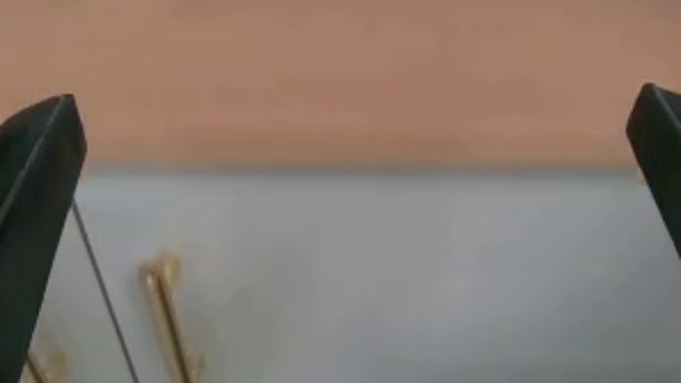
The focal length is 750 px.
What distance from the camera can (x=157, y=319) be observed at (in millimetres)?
355

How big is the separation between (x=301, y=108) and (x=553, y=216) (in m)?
0.114

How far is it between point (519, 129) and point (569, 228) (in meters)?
0.056

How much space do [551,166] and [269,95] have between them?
115 mm

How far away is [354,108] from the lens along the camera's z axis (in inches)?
11.89

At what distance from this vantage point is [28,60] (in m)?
0.320

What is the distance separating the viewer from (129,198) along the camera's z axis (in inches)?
11.86

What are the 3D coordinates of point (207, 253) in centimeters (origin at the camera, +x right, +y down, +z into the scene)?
(-6.0, 2.7, 33.4)

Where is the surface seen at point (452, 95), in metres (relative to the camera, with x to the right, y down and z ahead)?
(0.046, -0.040, 0.309)

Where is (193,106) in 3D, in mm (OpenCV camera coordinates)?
(-60, -35, 301)

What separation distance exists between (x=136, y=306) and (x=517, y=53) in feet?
0.714

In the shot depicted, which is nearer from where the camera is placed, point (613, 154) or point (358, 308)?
point (613, 154)

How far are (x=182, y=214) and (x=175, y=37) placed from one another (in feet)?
0.274

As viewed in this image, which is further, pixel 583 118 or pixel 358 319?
pixel 358 319

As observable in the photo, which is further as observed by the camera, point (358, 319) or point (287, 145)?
point (358, 319)

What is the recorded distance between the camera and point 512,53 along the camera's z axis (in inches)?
12.98

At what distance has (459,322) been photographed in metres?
0.387

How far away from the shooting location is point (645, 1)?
36.2cm

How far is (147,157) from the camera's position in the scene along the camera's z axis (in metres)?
0.281

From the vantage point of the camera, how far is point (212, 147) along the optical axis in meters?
0.285

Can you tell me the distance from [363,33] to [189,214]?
113 millimetres
